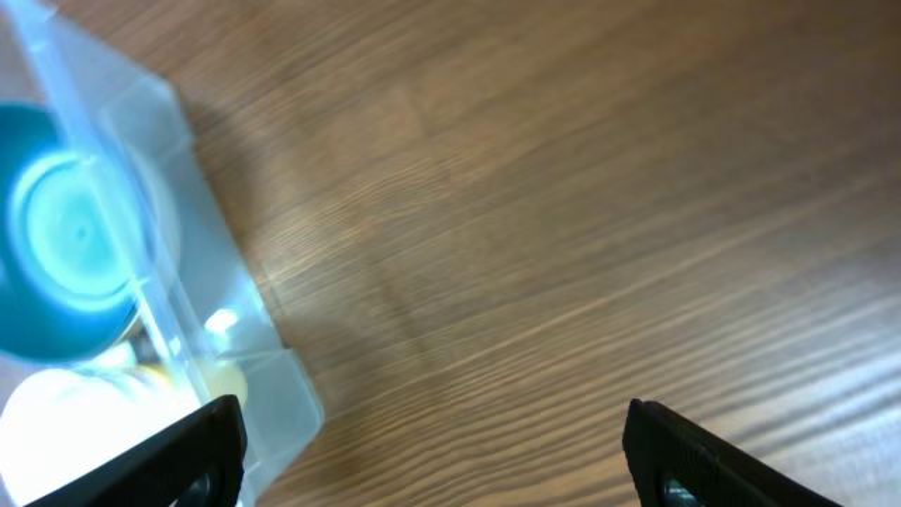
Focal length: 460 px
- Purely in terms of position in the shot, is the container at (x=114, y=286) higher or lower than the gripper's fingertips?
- higher
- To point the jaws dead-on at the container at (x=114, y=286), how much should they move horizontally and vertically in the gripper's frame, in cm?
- left: 28.7 cm, down: 11.7 cm
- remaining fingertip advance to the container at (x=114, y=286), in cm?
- roughly 26.7 cm
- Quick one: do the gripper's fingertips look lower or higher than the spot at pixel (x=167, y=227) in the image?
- lower
